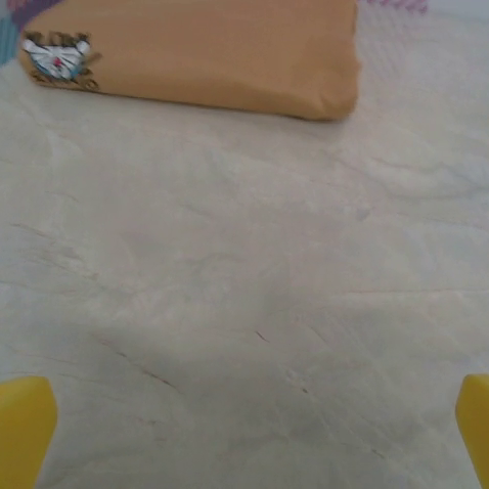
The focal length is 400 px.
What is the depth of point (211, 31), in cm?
25.8
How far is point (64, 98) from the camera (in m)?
0.256
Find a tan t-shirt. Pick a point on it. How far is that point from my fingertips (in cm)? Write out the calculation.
Where the fingertips would meet: pixel (255, 398), depth ≈ 9.3 cm
Tan t-shirt: pixel (227, 50), depth ≈ 24.6 cm
Forward = object depth - fingertip depth = 24.6 - 9.3 = 15.3 cm
Right of the fingertips ≈ -1.6 cm
Down from the fingertips ≈ -15.6 cm
Straight-line distance = sqrt(forward^2 + right^2 + down^2) = sqrt(15.3^2 + (-1.6)^2 + (-15.6)^2) = 21.9 cm
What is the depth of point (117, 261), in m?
0.182
